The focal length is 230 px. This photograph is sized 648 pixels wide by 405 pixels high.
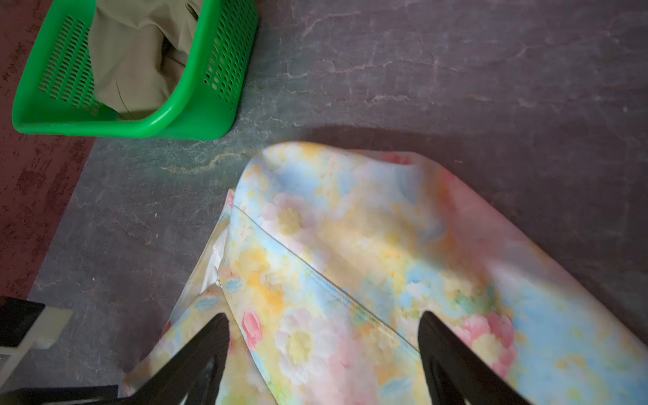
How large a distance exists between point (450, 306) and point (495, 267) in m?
0.04

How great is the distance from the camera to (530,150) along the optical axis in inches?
7.22

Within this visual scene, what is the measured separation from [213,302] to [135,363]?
15.6cm

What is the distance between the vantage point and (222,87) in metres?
0.26

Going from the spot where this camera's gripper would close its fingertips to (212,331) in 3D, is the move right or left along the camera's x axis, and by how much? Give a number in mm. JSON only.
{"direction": "left", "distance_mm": 39}

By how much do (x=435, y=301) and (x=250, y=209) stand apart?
151mm

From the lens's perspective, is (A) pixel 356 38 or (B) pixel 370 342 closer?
(B) pixel 370 342

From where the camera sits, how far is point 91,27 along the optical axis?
37.6 centimetres

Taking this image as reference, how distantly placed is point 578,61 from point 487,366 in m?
0.25

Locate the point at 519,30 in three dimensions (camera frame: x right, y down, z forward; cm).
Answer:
(18.0, -14.0, 20.4)

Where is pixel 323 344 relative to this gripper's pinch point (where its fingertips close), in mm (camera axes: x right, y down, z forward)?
(3, 46, 64)

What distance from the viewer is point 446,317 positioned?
5.77 inches

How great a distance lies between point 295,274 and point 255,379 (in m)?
0.10

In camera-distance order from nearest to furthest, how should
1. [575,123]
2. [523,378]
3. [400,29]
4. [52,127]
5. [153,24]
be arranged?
[523,378], [575,123], [400,29], [52,127], [153,24]

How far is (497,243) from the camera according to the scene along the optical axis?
0.16m

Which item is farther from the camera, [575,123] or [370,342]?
[575,123]

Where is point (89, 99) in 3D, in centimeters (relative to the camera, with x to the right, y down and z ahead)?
(-40.4, -15.9, 39.8)

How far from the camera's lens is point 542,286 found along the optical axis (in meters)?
0.15

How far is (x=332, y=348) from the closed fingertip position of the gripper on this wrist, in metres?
0.08

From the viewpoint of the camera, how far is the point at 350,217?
168 millimetres

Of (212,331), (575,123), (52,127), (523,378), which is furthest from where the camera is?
(52,127)

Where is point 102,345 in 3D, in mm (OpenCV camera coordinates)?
(-296, 189, 309)

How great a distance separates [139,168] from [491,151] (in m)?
0.46

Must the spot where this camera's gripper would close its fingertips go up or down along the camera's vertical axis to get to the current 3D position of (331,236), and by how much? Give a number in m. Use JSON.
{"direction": "up", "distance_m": 0.023}

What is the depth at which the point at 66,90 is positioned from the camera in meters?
0.37

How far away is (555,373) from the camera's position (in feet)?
0.47
